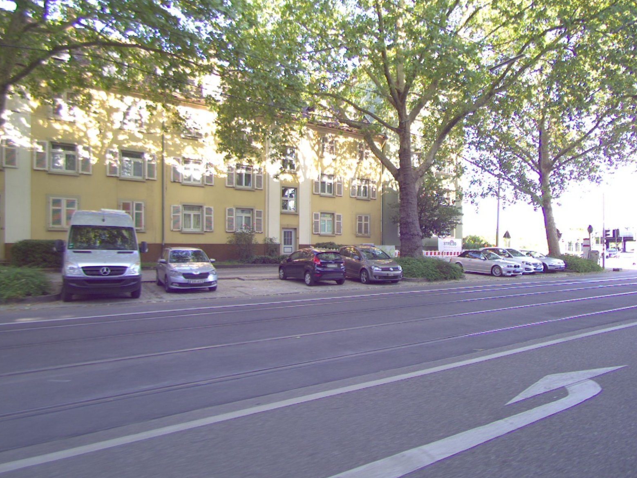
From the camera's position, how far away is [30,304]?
1096cm

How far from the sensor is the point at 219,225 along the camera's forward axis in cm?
2727

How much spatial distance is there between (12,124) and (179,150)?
8.25 metres

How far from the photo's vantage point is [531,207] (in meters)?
25.3

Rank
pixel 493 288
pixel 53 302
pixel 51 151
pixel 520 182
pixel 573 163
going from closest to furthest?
pixel 53 302
pixel 493 288
pixel 51 151
pixel 520 182
pixel 573 163

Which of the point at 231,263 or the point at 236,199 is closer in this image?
the point at 231,263

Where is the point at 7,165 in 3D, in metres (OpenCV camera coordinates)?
(-15.99, -3.61, 21.65)

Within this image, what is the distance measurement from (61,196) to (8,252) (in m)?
4.90

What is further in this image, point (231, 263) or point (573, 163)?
point (573, 163)

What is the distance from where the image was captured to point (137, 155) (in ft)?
82.9

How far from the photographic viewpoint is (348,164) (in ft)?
107

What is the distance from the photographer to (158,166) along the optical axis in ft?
83.4

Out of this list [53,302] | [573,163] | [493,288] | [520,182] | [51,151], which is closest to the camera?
[53,302]

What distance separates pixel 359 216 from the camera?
3313 cm

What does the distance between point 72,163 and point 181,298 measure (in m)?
15.5

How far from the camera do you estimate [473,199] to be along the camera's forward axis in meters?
31.7

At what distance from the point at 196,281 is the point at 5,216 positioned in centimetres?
1469

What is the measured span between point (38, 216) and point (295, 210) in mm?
15253

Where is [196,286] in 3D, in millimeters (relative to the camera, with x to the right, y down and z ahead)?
(-4048, 1525, 13592)

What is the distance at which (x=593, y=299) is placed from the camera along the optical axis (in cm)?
1059

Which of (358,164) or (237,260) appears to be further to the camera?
(358,164)

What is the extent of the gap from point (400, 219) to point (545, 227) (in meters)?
14.6

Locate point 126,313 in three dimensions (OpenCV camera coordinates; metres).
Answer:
(-4.12, 1.54, 8.87)
